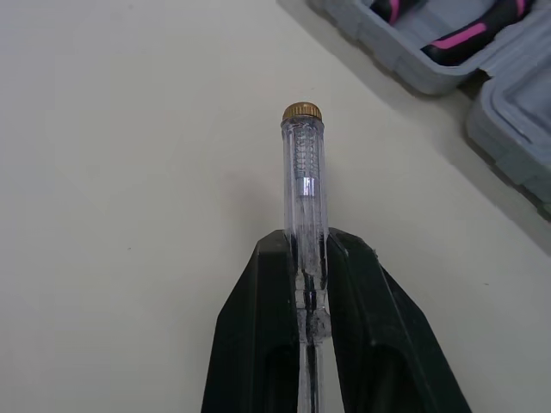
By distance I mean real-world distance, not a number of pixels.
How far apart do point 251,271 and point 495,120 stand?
120 mm

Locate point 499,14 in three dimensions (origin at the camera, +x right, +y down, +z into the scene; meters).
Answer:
(0.106, -0.091, 0.158)

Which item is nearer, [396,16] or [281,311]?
[281,311]

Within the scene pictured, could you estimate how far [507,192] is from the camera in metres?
0.142

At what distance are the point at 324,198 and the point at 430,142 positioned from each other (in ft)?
0.258

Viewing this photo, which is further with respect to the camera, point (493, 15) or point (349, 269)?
point (493, 15)

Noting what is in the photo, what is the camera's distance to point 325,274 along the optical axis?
89 millimetres

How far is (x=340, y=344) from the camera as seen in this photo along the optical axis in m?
0.073

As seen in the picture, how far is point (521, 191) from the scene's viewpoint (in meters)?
0.144

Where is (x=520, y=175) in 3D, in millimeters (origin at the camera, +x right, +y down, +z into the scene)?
(100, -13, 136)

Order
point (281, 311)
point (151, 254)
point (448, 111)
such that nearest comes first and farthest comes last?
point (281, 311)
point (151, 254)
point (448, 111)

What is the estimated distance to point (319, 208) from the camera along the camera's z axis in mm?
95

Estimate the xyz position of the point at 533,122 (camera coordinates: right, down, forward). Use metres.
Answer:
(0.105, -0.034, 0.136)

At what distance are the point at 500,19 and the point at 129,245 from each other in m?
0.195

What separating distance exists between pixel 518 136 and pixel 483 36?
0.054 meters

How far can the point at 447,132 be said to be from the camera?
151 mm

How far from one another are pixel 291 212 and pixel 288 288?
31mm

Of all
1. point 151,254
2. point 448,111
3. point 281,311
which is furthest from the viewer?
point 448,111

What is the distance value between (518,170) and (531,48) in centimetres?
6.0

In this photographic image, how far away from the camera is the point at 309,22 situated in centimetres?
17.1

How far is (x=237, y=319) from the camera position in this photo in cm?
6.6

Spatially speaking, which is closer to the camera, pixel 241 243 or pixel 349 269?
pixel 349 269

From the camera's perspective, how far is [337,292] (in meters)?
0.077
